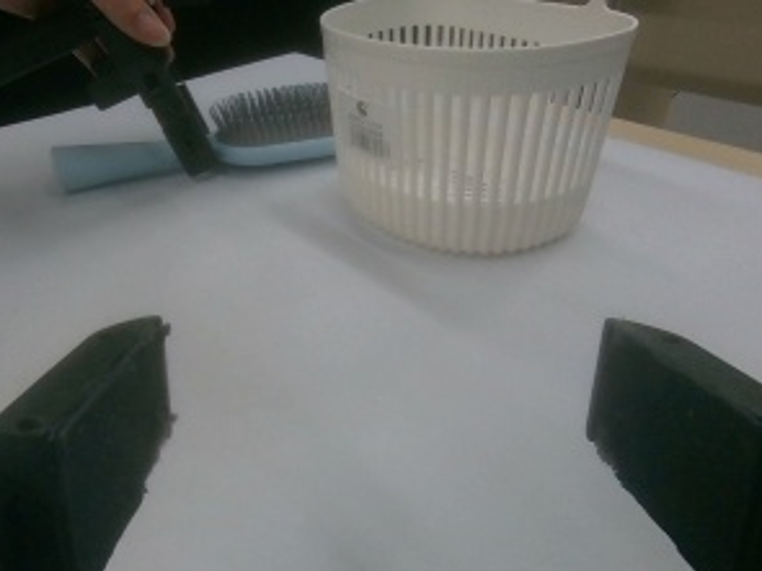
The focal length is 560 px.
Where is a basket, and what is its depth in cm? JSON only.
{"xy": [473, 81], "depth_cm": 23.6}
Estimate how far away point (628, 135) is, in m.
0.437
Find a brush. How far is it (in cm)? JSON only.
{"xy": [272, 122], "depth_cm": 39.1}
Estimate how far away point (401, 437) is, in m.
0.204
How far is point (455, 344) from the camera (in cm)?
24.2
